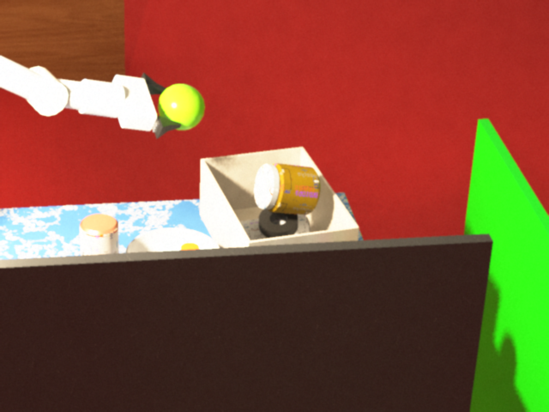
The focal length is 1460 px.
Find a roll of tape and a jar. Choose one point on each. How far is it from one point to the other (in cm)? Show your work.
Roll of tape: at (274, 228), depth ≈ 261.1 cm
Jar: at (287, 188), depth ≈ 256.4 cm
Difference in the image plane ≈ 7.5 cm
Depth difference = 261.1 - 256.4 = 4.7 cm
Straight-line distance = √(difference in the image plane² + depth difference²) = √(7.5² + 4.7²) = 8.9 cm
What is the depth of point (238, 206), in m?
2.785
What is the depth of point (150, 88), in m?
2.619
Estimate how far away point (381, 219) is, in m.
4.437
